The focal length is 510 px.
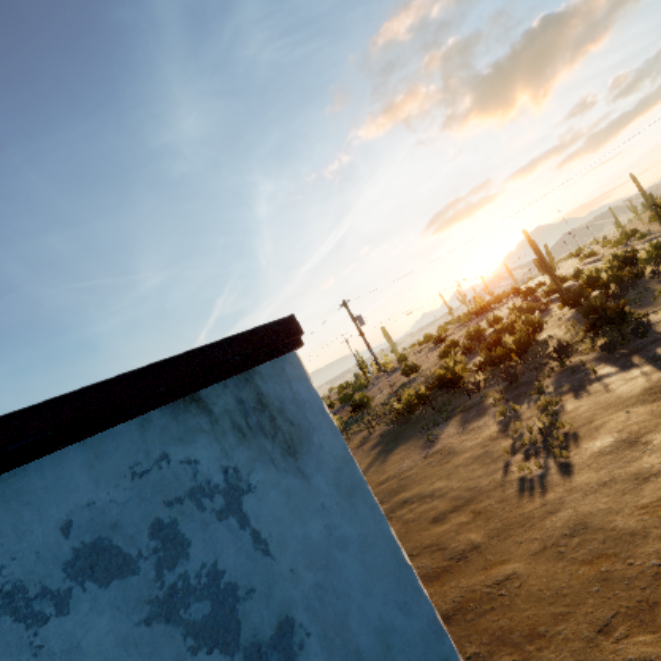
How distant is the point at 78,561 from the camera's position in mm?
2376

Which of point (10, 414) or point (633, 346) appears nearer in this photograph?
point (10, 414)

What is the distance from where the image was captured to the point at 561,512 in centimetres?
1057

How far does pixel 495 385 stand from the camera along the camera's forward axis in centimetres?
2778

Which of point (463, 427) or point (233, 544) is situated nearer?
point (233, 544)

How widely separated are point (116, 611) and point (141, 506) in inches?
20.6

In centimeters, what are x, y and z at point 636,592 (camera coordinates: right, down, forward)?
(412, 361, 723)

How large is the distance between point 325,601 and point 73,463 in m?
1.81

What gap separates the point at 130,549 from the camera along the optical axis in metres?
2.56

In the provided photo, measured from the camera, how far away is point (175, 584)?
2.64 meters

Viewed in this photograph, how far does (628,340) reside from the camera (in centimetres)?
2251

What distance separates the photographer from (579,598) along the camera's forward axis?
25.1 ft

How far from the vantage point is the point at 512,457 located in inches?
615

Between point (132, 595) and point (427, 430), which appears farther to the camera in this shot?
point (427, 430)

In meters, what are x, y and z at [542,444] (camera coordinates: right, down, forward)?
(6.06, 3.41, 15.30)

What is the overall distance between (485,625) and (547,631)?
41.4 inches

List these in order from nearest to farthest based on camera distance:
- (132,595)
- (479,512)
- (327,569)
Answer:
(132,595) → (327,569) → (479,512)

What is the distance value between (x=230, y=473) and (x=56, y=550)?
1.09 meters

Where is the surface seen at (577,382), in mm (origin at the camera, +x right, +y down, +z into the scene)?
(9244, 2120, 20273)

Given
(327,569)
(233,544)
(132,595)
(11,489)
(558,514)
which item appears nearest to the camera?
(11,489)

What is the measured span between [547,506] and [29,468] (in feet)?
36.6

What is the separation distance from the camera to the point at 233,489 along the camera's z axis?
311 centimetres

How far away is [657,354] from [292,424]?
18.7 m
